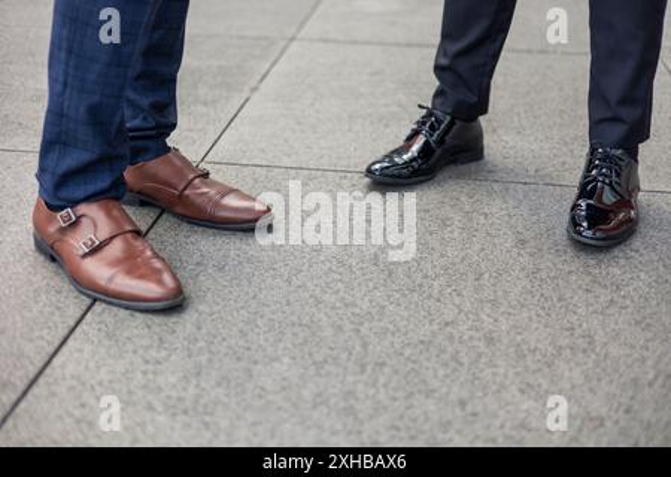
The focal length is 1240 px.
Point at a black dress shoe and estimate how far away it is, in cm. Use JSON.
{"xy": [430, 149], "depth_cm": 227.8}
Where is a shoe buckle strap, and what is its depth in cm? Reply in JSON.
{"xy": [102, 242], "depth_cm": 188.5}
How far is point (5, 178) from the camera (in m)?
2.251
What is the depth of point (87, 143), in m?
1.853
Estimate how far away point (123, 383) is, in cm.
170.7
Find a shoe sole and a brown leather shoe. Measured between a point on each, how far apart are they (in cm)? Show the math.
Shoe sole: at (102, 297), depth ≈ 186.0 cm
Brown leather shoe: at (106, 255), depth ≈ 187.6 cm
Gap across the image ≈ 6.3 cm
Depth gap = 187.6 - 186.0 = 1.6 cm
Straight-line distance = √(gap across the image² + depth gap²) = √(6.3² + 1.6²) = 6.5 cm
